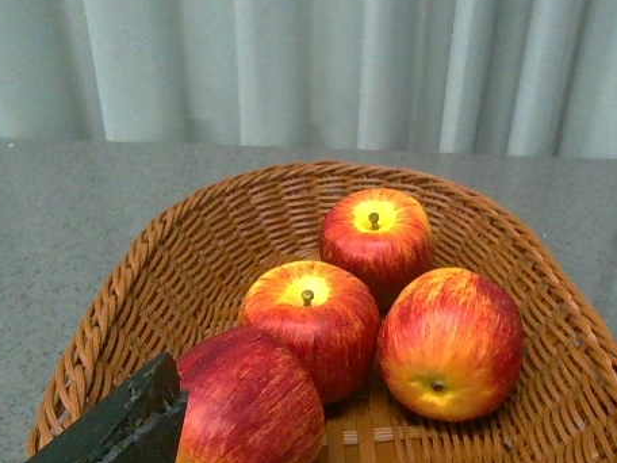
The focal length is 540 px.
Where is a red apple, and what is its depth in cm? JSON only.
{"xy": [309, 303], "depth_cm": 25.3}
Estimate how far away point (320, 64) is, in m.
0.63
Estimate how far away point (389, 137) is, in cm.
64.7
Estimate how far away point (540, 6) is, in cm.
56.9
